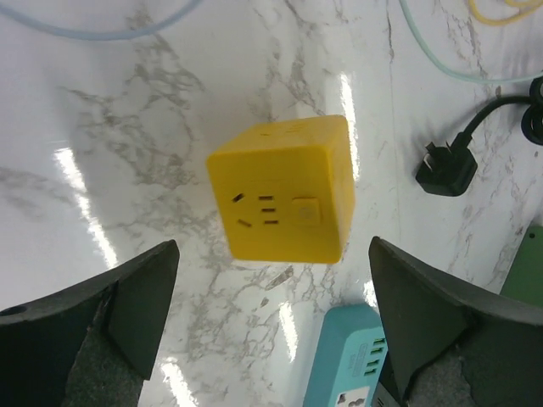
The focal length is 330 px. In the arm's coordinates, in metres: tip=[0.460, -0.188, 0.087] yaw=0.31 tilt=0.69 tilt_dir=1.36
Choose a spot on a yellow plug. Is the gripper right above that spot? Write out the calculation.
Yellow plug: pixel (282, 177)
Spot straight below the gripper: (262, 236)
Offset right in the image: about 0.006 m
Offset up in the image: about 0.031 m
Image right, in the arm's axes = (cos(yaw), sin(yaw)) = (cos(0.31), sin(0.31)) = (0.952, 0.305)
Image up, in the arm's axes = (-sin(yaw), cos(yaw)) = (-0.305, 0.952)
Move = offset right * image right + offset up * image up = 0.006 * (0.952, 0.305) + 0.031 * (-0.305, 0.952) = (-0.004, 0.031) m
Target = tip + move = (0.460, -0.188) + (-0.004, 0.031) = (0.456, -0.157) m
Distance to move = sqrt((-0.004)^2 + 0.031^2) = 0.031 m
Lined up (within 0.02 m)? 0.031 >= 0.02, so no
